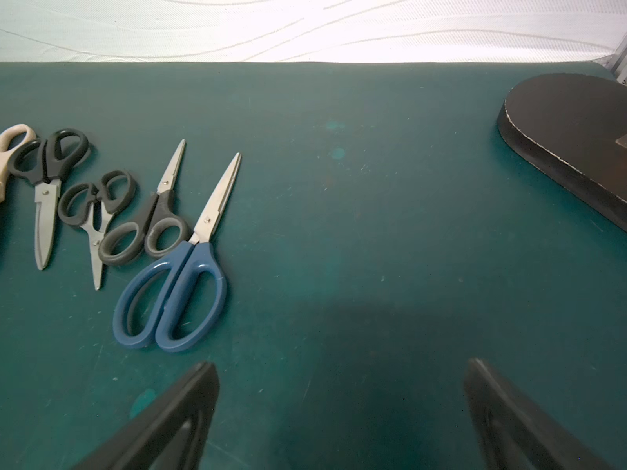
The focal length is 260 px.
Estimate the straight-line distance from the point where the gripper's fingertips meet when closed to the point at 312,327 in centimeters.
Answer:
7.9

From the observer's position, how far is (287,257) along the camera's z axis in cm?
20.4

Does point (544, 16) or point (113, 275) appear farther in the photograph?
point (544, 16)

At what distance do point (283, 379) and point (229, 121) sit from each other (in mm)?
270

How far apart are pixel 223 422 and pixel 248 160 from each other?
0.206 meters

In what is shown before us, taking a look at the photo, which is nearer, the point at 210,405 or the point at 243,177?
the point at 210,405

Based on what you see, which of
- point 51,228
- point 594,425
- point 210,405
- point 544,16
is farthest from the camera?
point 544,16

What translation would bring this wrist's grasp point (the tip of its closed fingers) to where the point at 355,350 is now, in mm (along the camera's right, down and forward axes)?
(20, 17, 67)

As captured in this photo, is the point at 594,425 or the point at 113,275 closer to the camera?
the point at 594,425

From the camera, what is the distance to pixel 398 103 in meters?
0.313

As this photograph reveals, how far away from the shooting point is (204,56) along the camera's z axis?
41.5cm

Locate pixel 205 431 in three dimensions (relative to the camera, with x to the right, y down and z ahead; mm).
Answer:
(-39, 66, 99)

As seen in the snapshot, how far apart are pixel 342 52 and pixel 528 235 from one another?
13.02 inches

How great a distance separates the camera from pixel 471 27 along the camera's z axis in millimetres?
323

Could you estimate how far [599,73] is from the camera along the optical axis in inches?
11.94

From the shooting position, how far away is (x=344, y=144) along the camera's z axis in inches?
10.86

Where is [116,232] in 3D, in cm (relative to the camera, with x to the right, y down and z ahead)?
(-16.0, -0.2, 22.7)

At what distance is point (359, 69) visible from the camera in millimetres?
370

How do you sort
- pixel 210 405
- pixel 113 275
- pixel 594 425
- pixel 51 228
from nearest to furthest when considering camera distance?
pixel 210 405
pixel 594 425
pixel 113 275
pixel 51 228

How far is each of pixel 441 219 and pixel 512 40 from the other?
292mm

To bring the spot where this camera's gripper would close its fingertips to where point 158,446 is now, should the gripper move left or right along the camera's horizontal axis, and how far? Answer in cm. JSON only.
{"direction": "left", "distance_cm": 5.0}

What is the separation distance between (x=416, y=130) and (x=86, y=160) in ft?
1.160

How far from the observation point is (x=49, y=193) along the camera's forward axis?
264 millimetres

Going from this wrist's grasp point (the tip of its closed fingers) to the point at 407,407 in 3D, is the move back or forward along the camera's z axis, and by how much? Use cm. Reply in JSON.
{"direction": "forward", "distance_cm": 4.8}

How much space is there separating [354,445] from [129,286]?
172 millimetres

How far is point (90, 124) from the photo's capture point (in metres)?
0.334

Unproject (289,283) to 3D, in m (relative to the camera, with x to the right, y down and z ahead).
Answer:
(-0.016, 0.032, 0.192)
